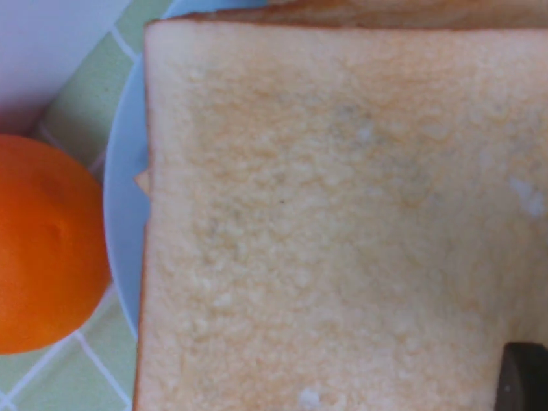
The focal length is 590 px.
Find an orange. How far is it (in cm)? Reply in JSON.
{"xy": [6, 239], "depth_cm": 18.6}
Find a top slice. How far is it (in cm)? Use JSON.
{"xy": [389, 227], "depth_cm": 12.0}
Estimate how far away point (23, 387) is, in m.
0.255
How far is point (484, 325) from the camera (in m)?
0.119
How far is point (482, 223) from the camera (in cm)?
11.7
